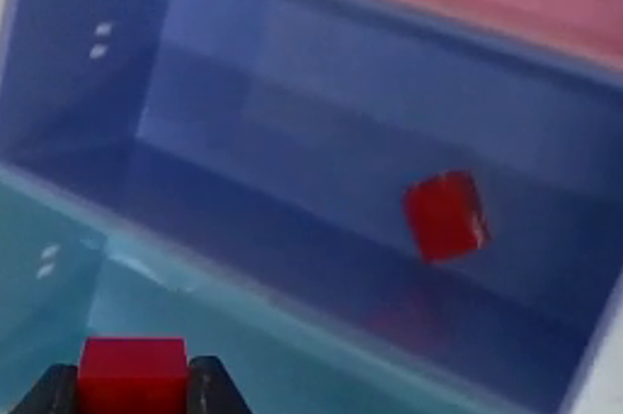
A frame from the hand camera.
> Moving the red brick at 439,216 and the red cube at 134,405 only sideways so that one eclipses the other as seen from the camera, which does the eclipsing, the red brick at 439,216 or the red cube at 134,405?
the red cube
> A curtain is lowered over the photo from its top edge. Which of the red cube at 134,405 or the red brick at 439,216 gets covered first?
the red brick
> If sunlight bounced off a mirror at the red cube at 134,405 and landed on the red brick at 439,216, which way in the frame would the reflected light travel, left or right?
right
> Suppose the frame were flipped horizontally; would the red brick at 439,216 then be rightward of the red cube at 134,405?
no
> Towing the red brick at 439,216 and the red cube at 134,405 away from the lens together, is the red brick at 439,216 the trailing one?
no
